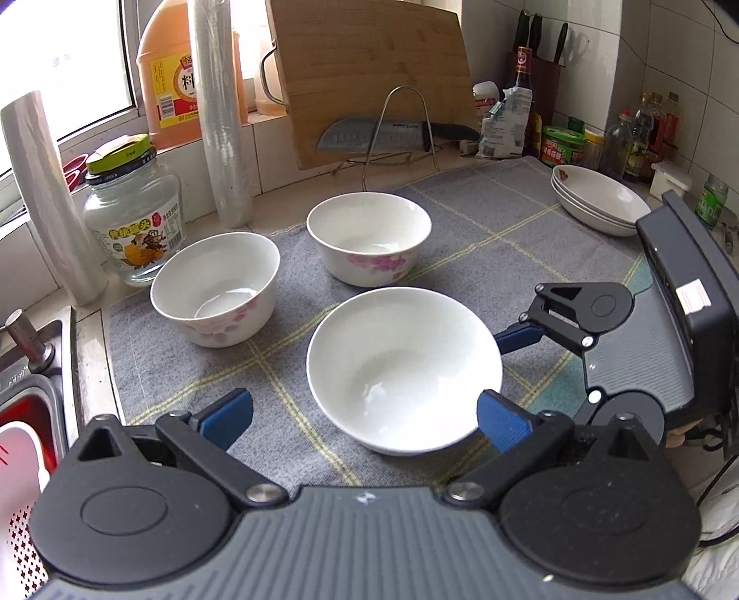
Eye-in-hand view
Prompt: Depth order question: does point <386, 103> come after point <509, 174> going away from the camera?
1) No
2) Yes
Response: 1

Prompt: Is point <285, 473> farther from the camera than point <434, 86>, or is it the other way around?
1) point <285, 473>
2) point <434, 86>
Response: 2

Prompt: Could you check if point <320, 30> is closer to the camera than 80cm?
1) Yes
2) No
Response: 1

